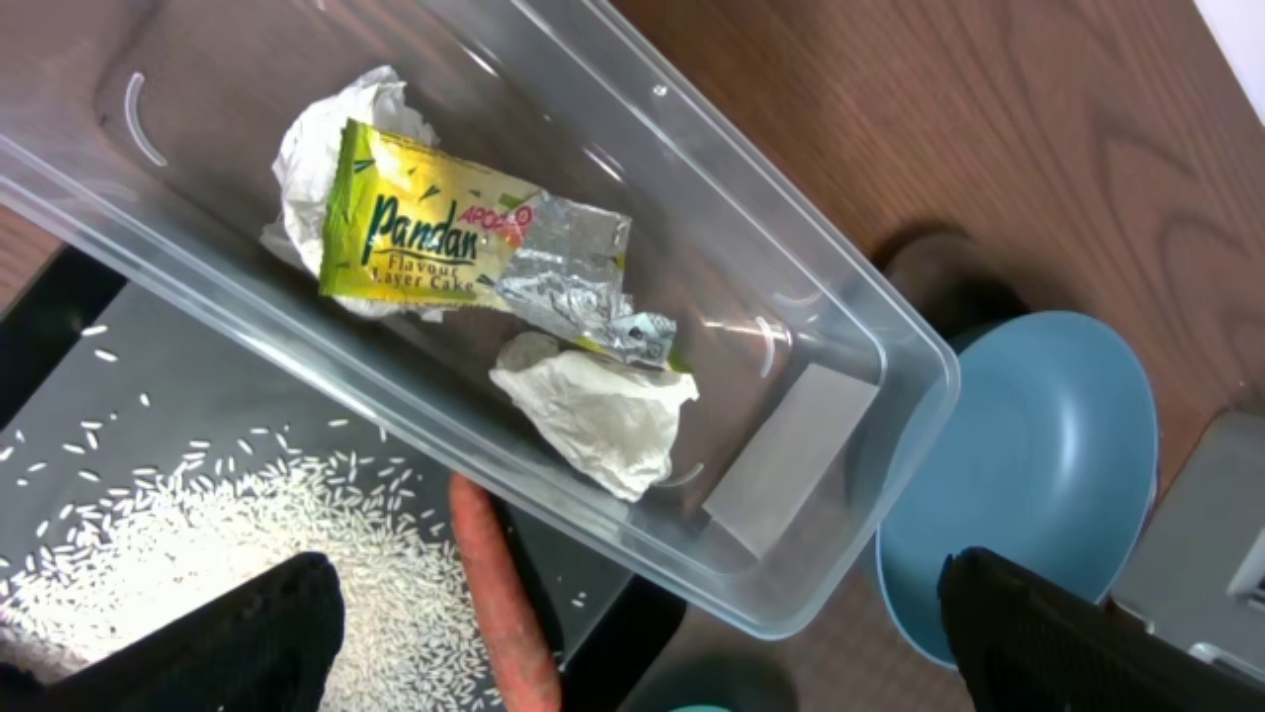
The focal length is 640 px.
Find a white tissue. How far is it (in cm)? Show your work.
Pixel: (599, 404)
Endpoints: (491, 377), (671, 442)
Span in the image = sqrt((671 - 491)^2 + (442 - 377)^2) = 191 px
Actual span: about 8.0 cm
Distance = focal length * actual span / span in the image = 640 * 8.0 / 191 = 26.8 cm
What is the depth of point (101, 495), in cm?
23.9
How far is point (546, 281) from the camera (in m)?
0.25
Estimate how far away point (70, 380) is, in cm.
23.0
